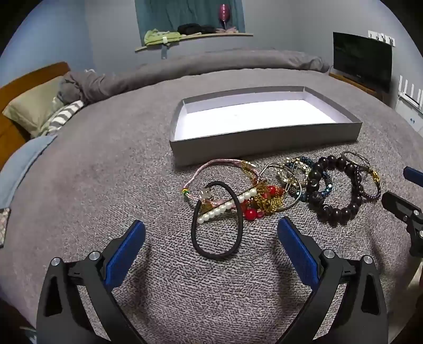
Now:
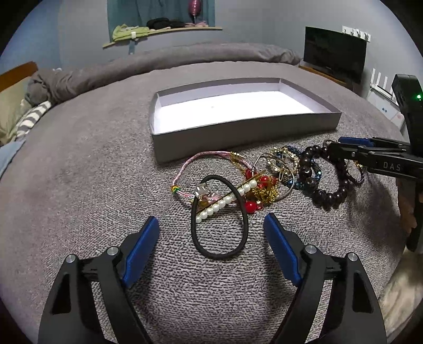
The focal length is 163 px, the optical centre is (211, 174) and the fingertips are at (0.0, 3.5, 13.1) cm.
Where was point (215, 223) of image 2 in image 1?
[215, 226]
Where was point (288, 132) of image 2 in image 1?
[304, 142]
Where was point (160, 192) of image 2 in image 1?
[173, 193]
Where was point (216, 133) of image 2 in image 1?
[232, 141]
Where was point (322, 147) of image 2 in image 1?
[338, 158]
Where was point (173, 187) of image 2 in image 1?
[183, 190]
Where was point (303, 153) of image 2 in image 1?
[314, 165]
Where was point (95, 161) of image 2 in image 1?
[121, 161]
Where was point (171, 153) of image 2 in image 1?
[188, 158]
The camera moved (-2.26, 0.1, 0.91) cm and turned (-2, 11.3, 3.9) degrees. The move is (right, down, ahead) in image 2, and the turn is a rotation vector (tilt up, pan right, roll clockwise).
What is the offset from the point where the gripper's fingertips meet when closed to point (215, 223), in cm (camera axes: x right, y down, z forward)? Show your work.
Same point in image 1: (215, 226)
Lens distortion: small
Corrected for the turn = (215, 226) rotated by (2, -11.3, -3.9) degrees = (186, 221)
Shift in x = 186 - 215 = -29 px
Pixels from centre = 186 - 211 = -25 px
Depth = (focal length * move right - pixels from centre * move ahead) / shift = (163 * (-2.26) - (-25) * 0.91) / (-29) = (-368.38 - (-22.75)) / (-29) = -345.63 / (-29) = 11.9 cm
Right of the camera = (x - centre x) * depth / focal length = (215 - 211) * 11.9 / 163 = 0.3 cm
Down from the camera = (y - centre y) * depth / focal length = (223 - 174) * 11.9 / 163 = 3.6 cm
From the fingertips = (right, down, depth) - fingertips = (0.3, 3.6, 11.9) - (0.0, 3.5, 13.1) = (0.3, 0.1, -1.2) cm
Between the fingers? yes
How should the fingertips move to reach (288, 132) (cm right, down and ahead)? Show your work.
Same point in image 1: (304, 142)
Lens distortion: too large to triangulate
Depth by eye ≈ 19.0 cm
Right of the camera ≈ 10.1 cm
Down from the camera ≈ -5.5 cm
From the fingertips = (right, down, depth) - fingertips = (10.1, -5.5, 19.0) - (0.0, 3.5, 13.1) = (10.1, -9.0, 5.9) cm
Between the fingers? no
